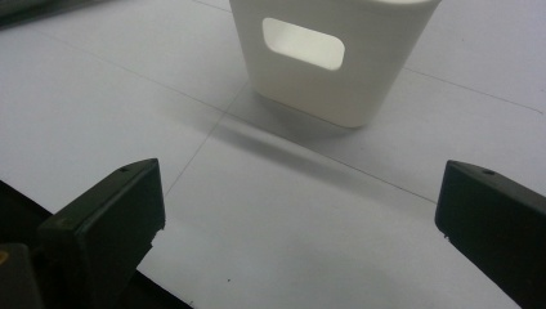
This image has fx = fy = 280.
From the camera's viewpoint, the farther of the spot at pixel 349,160 and the spot at pixel 325,289 is the spot at pixel 349,160.
From the camera's viewpoint, the farther of the spot at pixel 397,106 and the spot at pixel 399,23 is the spot at pixel 397,106.
From the camera's viewpoint, the farther of the spot at pixel 180,220 and the spot at pixel 58,68 is the spot at pixel 58,68.
The vector from the spot at pixel 246,93 to the spot at pixel 58,68 has a length of 15.5 cm.
The spot at pixel 246,93 is at a depth of 20.2 cm.
Measured in 3D, the distance from the spot at pixel 349,160 to the spot at pixel 397,106 is 5.5 cm.
